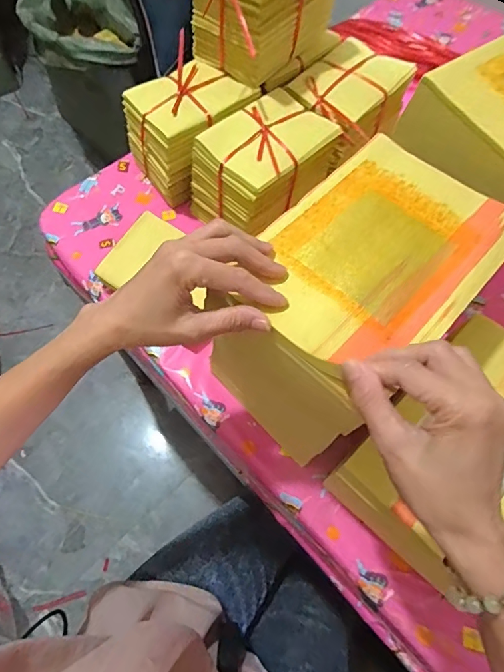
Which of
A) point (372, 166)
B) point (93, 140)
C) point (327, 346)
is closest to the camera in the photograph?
point (327, 346)

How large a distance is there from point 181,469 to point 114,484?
0.192 metres

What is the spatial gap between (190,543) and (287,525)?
0.185 metres

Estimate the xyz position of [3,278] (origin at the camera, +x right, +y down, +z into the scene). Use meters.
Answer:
(-0.871, -0.202, 1.401)

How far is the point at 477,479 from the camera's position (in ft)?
0.821

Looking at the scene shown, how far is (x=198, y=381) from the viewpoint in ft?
1.768

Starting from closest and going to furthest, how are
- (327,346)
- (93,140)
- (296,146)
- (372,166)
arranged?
(327,346), (372,166), (296,146), (93,140)

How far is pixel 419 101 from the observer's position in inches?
16.76

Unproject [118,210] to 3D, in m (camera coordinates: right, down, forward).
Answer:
(-0.210, -0.196, 0.640)

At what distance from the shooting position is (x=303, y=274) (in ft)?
1.138

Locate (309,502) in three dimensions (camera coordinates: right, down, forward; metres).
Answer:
(0.062, 0.187, 0.488)

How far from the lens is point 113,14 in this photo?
4.019 feet

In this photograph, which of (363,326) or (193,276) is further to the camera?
(363,326)

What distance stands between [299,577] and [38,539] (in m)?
0.781

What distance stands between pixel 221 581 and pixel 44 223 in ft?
1.914

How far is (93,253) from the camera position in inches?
23.96

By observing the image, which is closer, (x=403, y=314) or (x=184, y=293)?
(x=184, y=293)

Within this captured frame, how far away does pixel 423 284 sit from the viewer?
0.354 m

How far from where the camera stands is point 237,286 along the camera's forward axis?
0.300 meters

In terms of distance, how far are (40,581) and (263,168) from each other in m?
1.132

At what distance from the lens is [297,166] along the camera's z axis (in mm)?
543

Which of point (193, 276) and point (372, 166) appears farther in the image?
point (372, 166)

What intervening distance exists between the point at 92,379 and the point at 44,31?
1015mm
